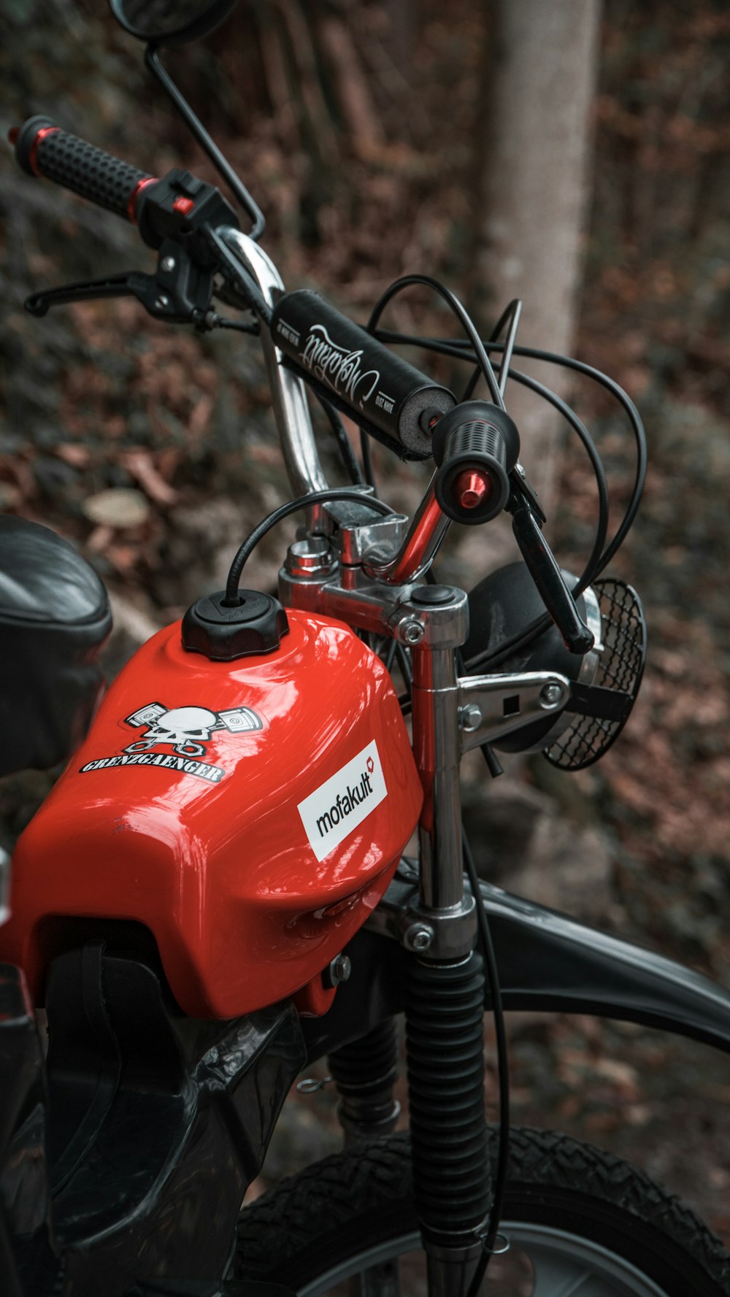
From the lens, the black rubber fork boot located at [447, 1099] is about 1.3m away.
The brake lever located at [150, 290] lies at a distance from the black rubber fork boot located at [447, 1099] of about 0.6m.
Of the brake lever located at [150, 290] and the black fuel cap located at [233, 625], the one farther from the camera is the brake lever.
Of pixel [498, 636] and pixel [231, 995], the one with the larger depth is pixel [498, 636].
Between pixel [539, 976] and pixel [241, 947], the one that lies farther from the camera is pixel [539, 976].
As the crow flies, pixel [241, 947] to the black fuel cap located at [233, 625] is 0.2m.
As the crow flies, pixel [231, 995] to pixel [498, 636] is 0.4m.
